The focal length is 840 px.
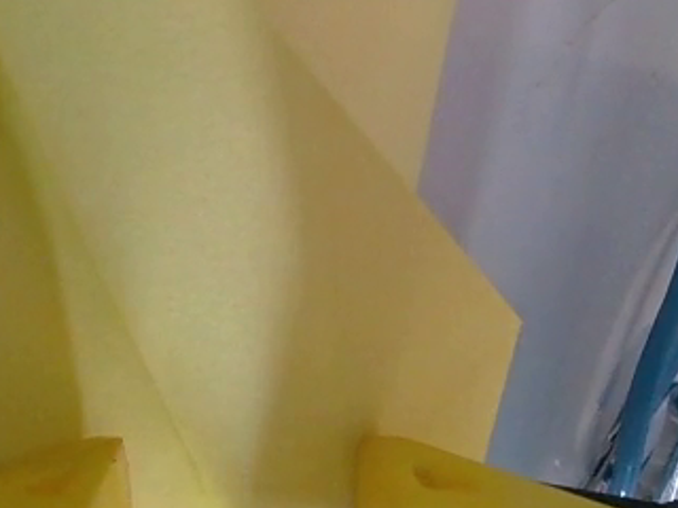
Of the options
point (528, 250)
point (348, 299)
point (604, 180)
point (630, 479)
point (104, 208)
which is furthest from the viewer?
point (630, 479)

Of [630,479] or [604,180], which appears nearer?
[604,180]

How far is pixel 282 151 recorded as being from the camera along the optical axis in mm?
97

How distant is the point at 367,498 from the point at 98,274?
0.04 metres

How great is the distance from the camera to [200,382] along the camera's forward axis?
0.10 metres

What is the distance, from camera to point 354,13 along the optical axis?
102 mm

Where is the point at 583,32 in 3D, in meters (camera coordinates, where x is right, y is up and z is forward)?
(0.047, 0.043, 0.164)

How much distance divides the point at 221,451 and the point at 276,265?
0.085 ft

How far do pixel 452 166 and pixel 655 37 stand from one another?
0.284 feet

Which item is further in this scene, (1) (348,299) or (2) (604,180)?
(2) (604,180)

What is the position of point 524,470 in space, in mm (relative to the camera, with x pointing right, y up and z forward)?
(51, -60, 249)

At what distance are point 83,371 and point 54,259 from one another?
0.049ft

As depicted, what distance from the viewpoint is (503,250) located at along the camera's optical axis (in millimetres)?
173

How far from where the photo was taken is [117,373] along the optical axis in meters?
0.09

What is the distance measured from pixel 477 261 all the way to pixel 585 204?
0.05 metres

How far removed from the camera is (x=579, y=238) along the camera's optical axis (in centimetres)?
21.0

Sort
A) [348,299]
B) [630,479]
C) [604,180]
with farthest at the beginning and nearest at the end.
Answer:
[630,479] > [604,180] > [348,299]

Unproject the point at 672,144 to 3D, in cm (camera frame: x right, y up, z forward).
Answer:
(9.2, 3.1, 24.4)

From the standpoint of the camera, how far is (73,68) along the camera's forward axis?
71 millimetres

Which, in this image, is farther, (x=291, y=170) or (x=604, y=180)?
(x=604, y=180)

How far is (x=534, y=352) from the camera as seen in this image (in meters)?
0.21

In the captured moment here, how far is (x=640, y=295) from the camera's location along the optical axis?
0.28m
